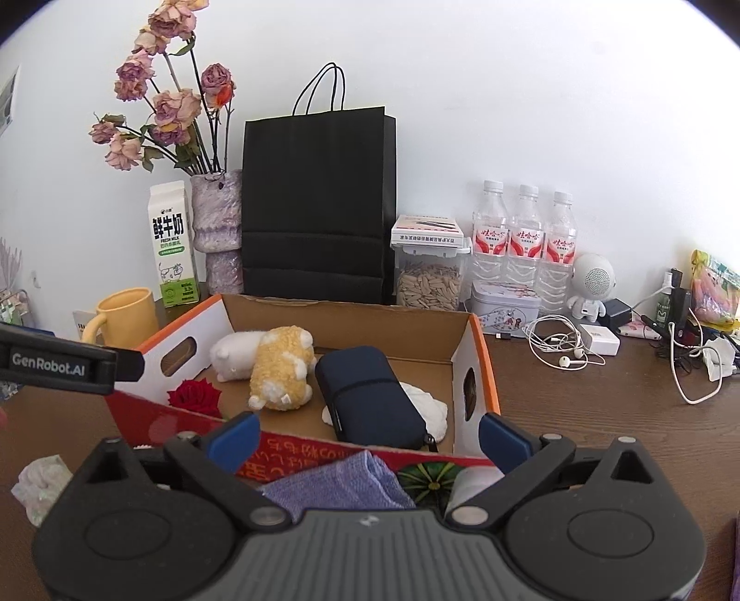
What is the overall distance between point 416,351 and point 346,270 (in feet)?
0.642

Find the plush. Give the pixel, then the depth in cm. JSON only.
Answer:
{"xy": [277, 370], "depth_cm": 30.6}

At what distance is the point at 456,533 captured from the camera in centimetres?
5.0

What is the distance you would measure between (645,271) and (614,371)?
10.93 inches

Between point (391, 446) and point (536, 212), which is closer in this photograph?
point (391, 446)

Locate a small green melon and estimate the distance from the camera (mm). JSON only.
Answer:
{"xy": [428, 479], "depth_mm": 198}

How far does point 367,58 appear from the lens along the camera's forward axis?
47.2 centimetres

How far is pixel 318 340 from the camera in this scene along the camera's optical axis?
0.431 meters

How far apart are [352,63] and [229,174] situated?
11.98 inches

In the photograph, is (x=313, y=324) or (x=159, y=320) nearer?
(x=313, y=324)

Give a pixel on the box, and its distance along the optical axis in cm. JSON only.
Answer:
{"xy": [351, 312], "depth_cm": 40.7}

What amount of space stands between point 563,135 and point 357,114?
35.7cm

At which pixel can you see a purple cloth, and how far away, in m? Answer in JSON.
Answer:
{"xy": [342, 481], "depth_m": 0.190}

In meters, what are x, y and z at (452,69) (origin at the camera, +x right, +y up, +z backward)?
(0.141, 0.458, -0.453)

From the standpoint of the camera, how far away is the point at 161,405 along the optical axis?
21.5cm

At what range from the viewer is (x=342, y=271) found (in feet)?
1.765

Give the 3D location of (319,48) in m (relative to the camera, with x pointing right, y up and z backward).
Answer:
(-0.096, 0.538, -0.475)

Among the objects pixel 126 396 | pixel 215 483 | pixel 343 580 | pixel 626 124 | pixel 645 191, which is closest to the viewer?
pixel 343 580

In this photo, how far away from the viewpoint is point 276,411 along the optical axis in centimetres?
32.5

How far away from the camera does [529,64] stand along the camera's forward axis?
41.3 centimetres

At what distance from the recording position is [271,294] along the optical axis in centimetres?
58.5
